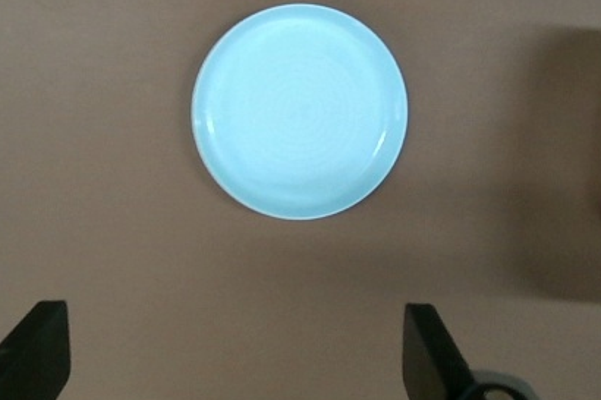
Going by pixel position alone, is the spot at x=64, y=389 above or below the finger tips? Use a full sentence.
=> The spot at x=64, y=389 appears below the finger tips in the camera image.
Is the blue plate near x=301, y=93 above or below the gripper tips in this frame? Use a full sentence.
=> In the frame, the blue plate near x=301, y=93 is above the gripper tips.
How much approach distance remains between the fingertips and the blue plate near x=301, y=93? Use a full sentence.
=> The axial distance from the jaws to the blue plate near x=301, y=93 is 0.345 m.
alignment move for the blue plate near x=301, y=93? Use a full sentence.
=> The in-plane displacement between the gripper axis and the blue plate near x=301, y=93 amounts to 0.036 m to the right and 0.056 m up.
